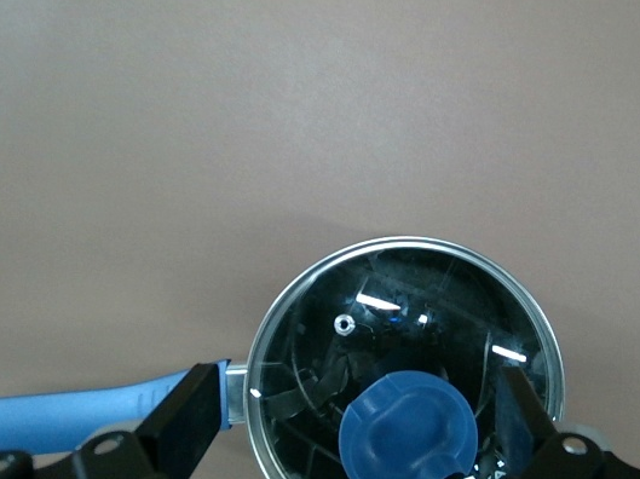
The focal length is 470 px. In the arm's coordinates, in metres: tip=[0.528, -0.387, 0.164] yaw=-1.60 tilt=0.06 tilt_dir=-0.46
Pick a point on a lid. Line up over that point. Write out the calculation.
Lid: at (398, 304)
Where the gripper would land: (367, 304)
Gap right in the image ~ 0.018 m
Gap up in the image ~ -0.001 m
Image right, in the arm's axes = (cos(yaw), sin(yaw)) = (cos(-1.60), sin(-1.60)) = (-0.029, -1.000)
Image up, in the arm's axes = (-sin(yaw), cos(yaw)) = (1.000, -0.029)
Move = gap right * image right + gap up * image up = 0.018 * (-0.029, -1.000) + (-0.001) * (1.000, -0.029) = (-0.002, -0.018) m
Target = tip + move = (0.528, -0.387) + (-0.002, -0.018) = (0.526, -0.405) m
Length of the move = sqrt((-0.002)**2 + (-0.018)**2) = 0.018 m
Lined up to begin with (within 0.02 m)? 0.018 < 0.02, so yes
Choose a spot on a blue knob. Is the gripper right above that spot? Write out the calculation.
Blue knob: at (408, 431)
Where the gripper would land: (367, 304)
Gap right in the image ~ 0.018 m
Gap up in the image ~ -0.045 m
Image right, in the arm's axes = (cos(yaw), sin(yaw)) = (cos(-1.60), sin(-1.60)) = (-0.029, -1.000)
Image up, in the arm's axes = (-sin(yaw), cos(yaw)) = (1.000, -0.029)
Move = gap right * image right + gap up * image up = 0.018 * (-0.029, -1.000) + (-0.045) * (1.000, -0.029) = (-0.046, -0.017) m
Target = tip + move = (0.528, -0.387) + (-0.046, -0.017) = (0.482, -0.404) m
Length of the move = sqrt((-0.046)**2 + (-0.017)**2) = 0.049 m
Lined up (within 0.02 m)? 0.049 >= 0.02, so no
